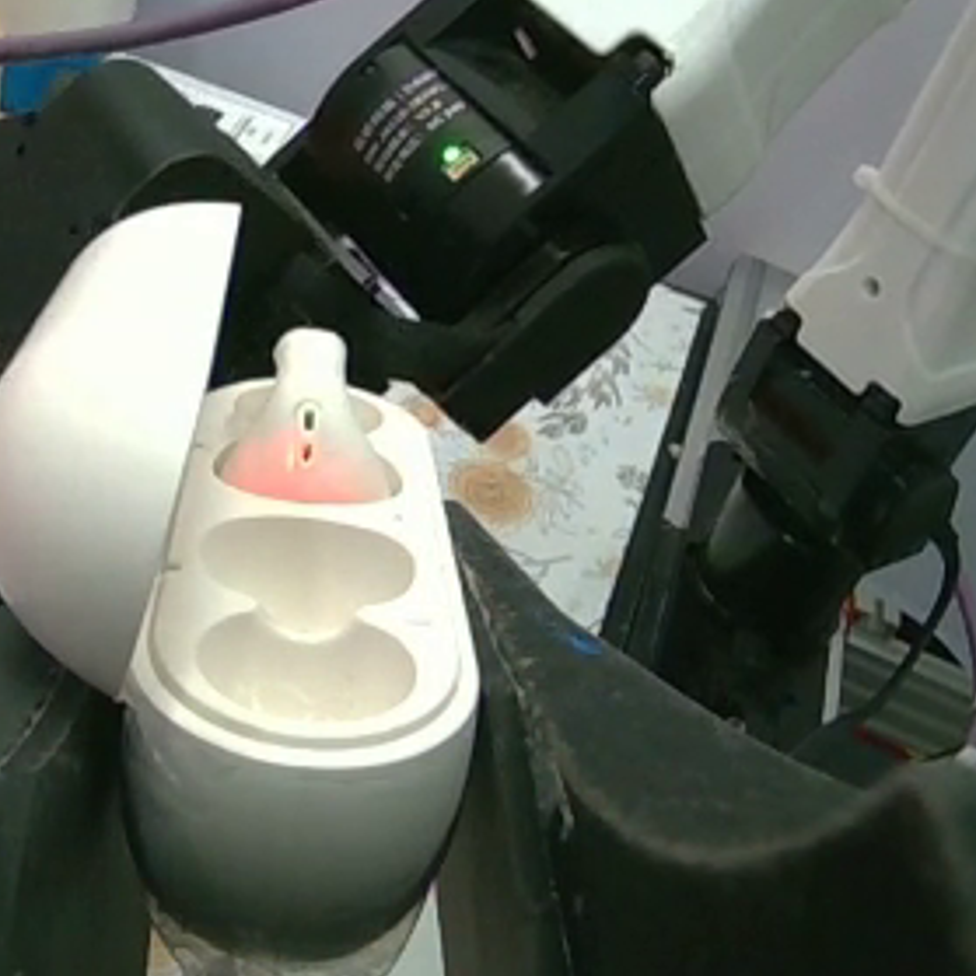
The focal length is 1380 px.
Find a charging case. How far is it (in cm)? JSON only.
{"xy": [285, 652], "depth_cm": 9.2}
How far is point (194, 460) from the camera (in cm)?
11.2
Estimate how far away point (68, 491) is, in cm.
8.9
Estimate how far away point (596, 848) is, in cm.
5.9
